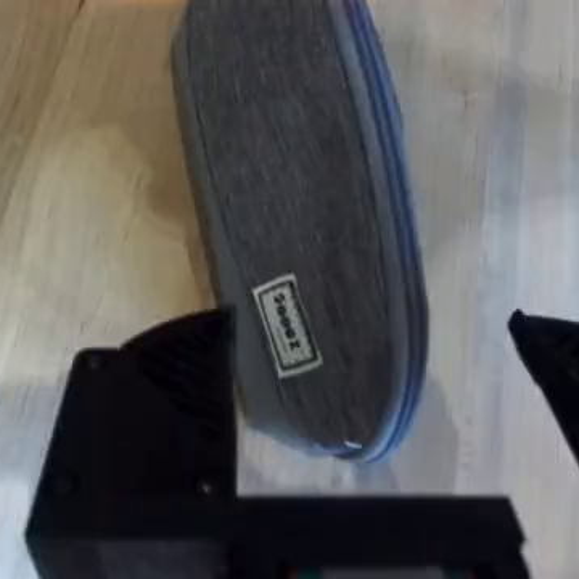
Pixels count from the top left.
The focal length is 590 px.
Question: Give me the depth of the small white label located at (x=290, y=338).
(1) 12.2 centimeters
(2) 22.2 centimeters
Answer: 2

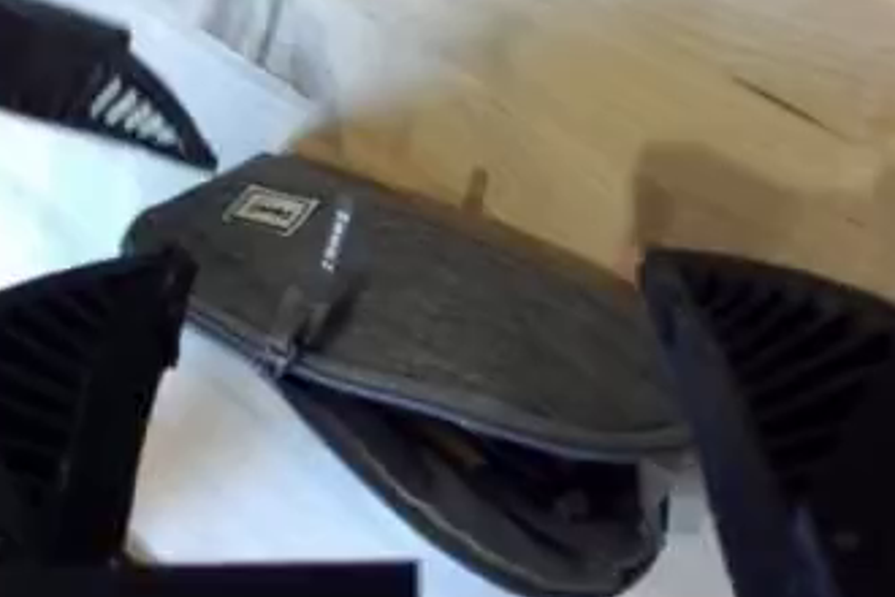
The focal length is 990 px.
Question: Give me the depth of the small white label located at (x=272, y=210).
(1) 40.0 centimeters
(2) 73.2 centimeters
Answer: 1

